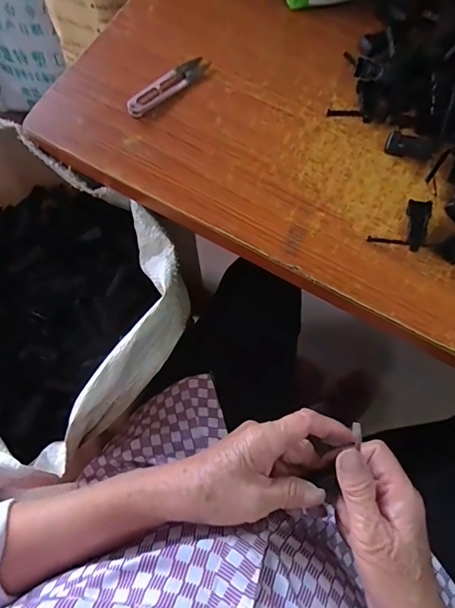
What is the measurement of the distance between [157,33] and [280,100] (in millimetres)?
158

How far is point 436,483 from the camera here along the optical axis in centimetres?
56.7

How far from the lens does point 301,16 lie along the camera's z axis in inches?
18.62

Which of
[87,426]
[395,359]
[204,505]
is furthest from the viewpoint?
[395,359]

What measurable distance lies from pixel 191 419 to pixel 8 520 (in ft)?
0.60

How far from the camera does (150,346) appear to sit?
417 mm

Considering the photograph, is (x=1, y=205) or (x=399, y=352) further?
(x=399, y=352)

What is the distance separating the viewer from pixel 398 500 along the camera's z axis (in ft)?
0.94

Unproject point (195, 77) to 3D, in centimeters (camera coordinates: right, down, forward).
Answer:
(-3.4, -24.3, 44.5)

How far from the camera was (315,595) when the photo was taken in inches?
11.32

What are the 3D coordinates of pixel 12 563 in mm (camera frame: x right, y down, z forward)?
(-148, 178, 286)

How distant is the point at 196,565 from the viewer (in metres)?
0.28

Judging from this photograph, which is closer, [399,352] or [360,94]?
[360,94]

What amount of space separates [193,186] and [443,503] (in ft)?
1.68

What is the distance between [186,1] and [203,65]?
0.10 m

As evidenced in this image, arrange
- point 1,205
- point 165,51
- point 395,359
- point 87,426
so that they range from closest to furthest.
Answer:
point 87,426
point 165,51
point 1,205
point 395,359

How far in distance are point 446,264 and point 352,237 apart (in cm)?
9.0

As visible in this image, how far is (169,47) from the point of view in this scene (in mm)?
451

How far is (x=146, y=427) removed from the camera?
0.44 meters

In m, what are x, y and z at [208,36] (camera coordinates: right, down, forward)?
(-0.021, -0.299, 0.462)

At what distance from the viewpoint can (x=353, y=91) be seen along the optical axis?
44.3 cm

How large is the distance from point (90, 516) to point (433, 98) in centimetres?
47.2

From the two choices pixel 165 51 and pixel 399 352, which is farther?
pixel 399 352
